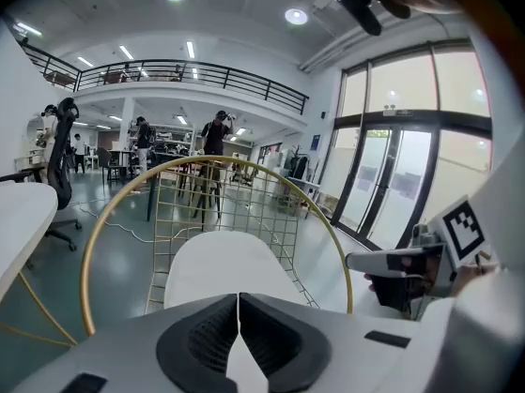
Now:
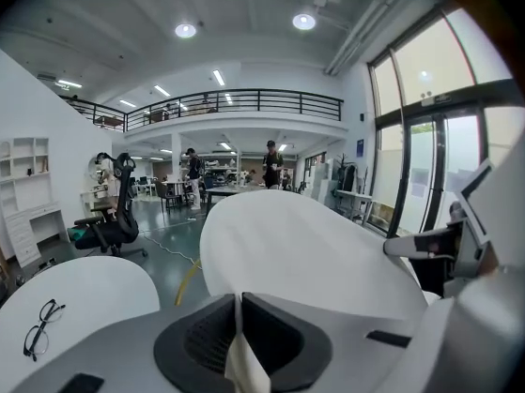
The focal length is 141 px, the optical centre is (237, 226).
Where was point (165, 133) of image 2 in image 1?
[118, 97]
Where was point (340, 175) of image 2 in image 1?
[292, 165]
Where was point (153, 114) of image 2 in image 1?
[110, 75]
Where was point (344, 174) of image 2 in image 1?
[296, 164]
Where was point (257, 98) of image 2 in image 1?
[225, 77]
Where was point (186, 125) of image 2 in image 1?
[143, 90]
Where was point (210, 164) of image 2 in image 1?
[163, 136]
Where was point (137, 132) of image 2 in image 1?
[88, 93]
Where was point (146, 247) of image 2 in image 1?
[80, 218]
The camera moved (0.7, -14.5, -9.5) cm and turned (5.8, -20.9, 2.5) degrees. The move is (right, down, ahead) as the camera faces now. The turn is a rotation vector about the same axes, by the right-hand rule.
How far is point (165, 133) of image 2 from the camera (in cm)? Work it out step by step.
Match in image 1: (118, 97)
Lens distortion: too large to triangulate
Depth ≈ 366.7 cm
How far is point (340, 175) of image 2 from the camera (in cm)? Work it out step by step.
Match in image 1: (292, 165)
Lens distortion: too large to triangulate
Depth ≈ 305.3 cm
